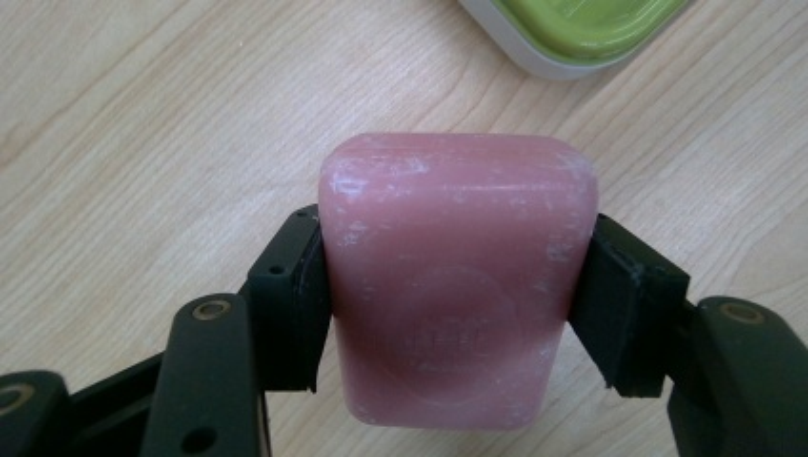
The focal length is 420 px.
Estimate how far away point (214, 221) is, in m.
0.151
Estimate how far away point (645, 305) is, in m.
0.071
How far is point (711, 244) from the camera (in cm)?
15.1
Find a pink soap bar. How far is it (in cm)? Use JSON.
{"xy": [458, 214], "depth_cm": 7.7}
